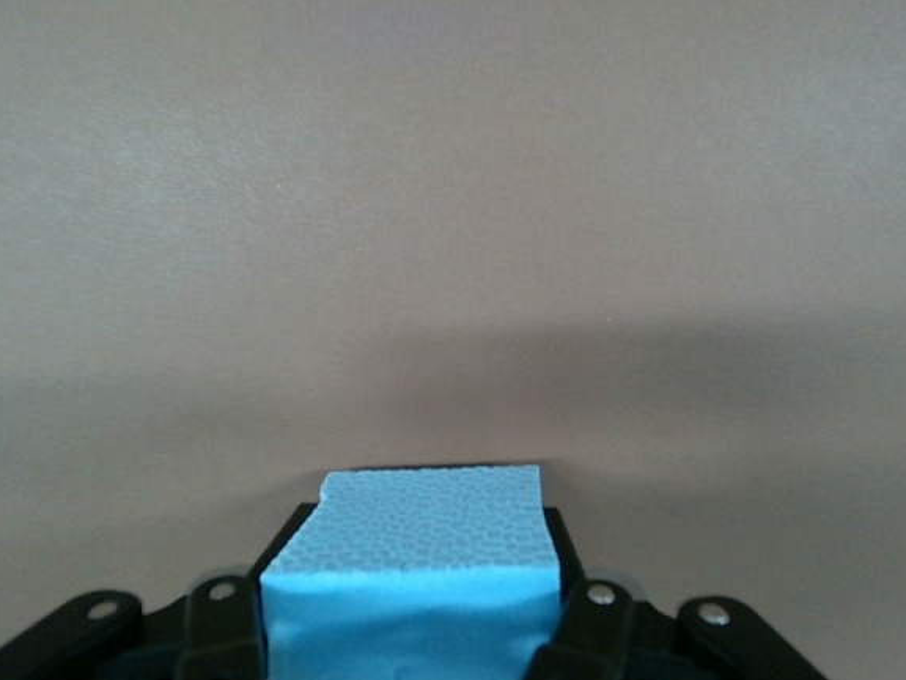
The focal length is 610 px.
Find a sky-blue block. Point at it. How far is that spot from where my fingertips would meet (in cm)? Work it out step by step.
Where the fingertips would meet: pixel (432, 537), depth ≈ 16.4 cm
Sky-blue block: pixel (417, 580), depth ≈ 11.6 cm
Ahead = object depth - fingertip depth = 11.6 - 16.4 = -4.8 cm
Right of the fingertips ≈ 0.0 cm
Down from the fingertips ≈ -0.9 cm
Straight-line distance = √(ahead² + right² + down²) = √((-4.8)² + 0.0² + (-0.9)²) = 4.9 cm
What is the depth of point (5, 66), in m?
0.168
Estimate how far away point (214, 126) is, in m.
0.171
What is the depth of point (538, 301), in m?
0.176
